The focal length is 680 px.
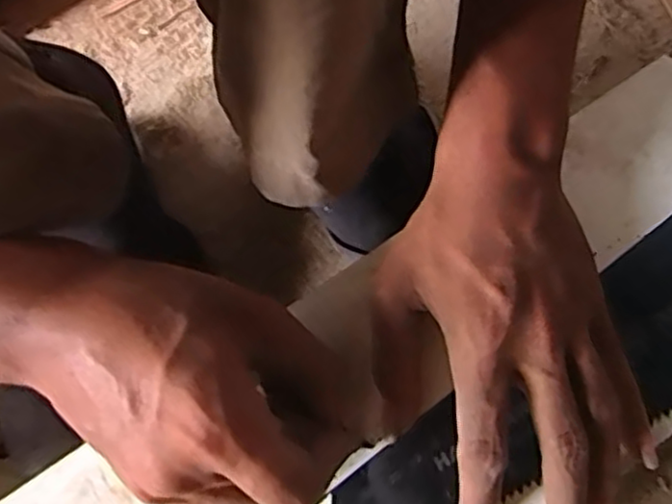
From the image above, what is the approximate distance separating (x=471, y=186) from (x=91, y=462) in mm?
200

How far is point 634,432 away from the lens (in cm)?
26.5

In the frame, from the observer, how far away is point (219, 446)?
246 mm

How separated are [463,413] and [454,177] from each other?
0.10 m

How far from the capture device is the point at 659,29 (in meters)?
0.45

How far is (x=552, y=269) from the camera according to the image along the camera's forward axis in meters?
0.27

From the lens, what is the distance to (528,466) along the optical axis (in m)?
0.29

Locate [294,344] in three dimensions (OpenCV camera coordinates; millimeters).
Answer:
(-13, 36, 286)

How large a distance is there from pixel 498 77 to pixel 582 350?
11.7cm

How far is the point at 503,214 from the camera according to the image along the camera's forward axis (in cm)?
27.5

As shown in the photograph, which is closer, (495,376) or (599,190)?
(495,376)

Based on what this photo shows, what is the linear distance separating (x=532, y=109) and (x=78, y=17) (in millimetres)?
438

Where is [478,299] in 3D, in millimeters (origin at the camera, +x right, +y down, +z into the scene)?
(57, 19, 264)

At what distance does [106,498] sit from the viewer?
0.33 metres

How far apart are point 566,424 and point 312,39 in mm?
165

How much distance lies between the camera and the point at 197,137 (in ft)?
1.71

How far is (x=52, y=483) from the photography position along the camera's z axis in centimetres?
33.6

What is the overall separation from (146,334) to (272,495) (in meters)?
0.07

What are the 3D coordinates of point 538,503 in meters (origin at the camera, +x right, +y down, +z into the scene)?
(0.086, 0.104, 0.278)
